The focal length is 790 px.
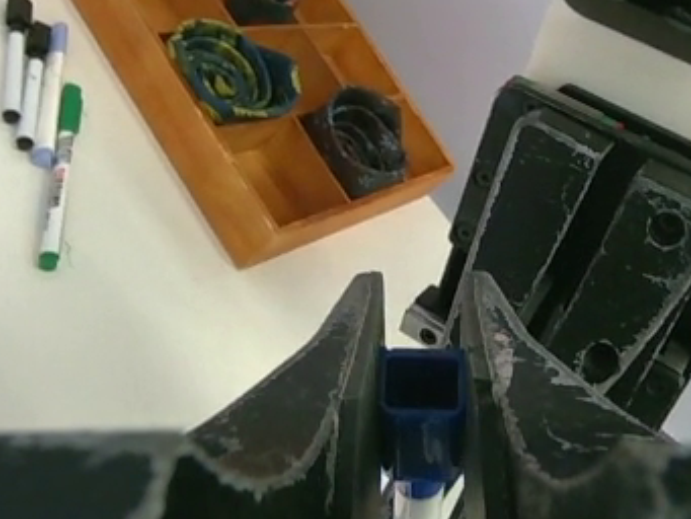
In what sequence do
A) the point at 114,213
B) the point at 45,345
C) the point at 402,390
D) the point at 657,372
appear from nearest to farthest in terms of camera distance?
the point at 402,390
the point at 657,372
the point at 45,345
the point at 114,213

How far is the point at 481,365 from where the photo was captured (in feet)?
0.317

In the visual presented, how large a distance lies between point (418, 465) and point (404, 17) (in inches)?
28.21

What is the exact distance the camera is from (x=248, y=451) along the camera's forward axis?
73 mm

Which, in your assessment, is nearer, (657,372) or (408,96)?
(657,372)

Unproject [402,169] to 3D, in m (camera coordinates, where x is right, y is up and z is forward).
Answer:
(0.047, 0.074, 0.642)

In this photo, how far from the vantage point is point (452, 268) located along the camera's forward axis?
0.721 feet

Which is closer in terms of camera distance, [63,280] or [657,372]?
[657,372]

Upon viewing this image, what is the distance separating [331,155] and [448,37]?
0.241m

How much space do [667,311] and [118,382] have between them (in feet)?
1.202

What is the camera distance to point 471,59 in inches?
30.14

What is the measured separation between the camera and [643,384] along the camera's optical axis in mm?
194

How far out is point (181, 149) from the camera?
56.7cm

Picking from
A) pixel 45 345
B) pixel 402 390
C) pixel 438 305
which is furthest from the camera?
pixel 45 345

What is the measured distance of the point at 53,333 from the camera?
0.460m

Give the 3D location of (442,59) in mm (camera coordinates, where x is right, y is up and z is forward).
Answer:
(98, 202, 780)

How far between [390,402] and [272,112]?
47.7 centimetres

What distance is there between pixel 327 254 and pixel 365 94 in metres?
0.134

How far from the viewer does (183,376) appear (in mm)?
499

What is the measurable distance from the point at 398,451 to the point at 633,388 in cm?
8.4

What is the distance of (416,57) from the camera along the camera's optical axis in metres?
0.793

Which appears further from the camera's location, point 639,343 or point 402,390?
point 639,343

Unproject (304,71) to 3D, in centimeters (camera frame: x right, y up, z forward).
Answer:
(-3.4, 16.3, 68.3)
